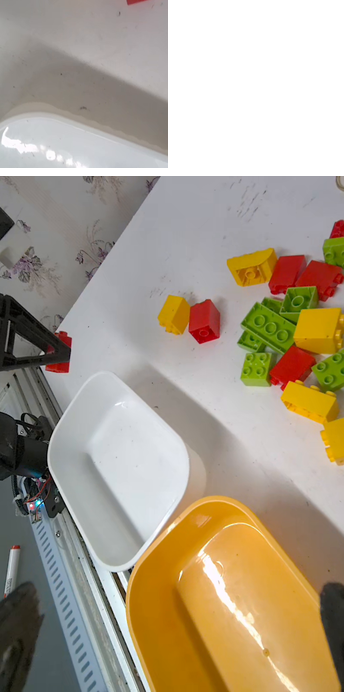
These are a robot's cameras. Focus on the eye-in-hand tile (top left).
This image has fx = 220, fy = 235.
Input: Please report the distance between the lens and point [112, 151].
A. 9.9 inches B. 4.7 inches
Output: A
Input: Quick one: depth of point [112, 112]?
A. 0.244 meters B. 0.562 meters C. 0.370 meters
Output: A
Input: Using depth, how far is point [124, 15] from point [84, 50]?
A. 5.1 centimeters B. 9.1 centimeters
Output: A
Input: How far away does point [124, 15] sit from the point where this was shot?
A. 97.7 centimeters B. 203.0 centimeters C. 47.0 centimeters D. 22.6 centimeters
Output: D
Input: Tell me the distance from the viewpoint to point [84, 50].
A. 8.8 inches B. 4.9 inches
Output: A
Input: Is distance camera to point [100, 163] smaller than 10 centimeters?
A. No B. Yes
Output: A
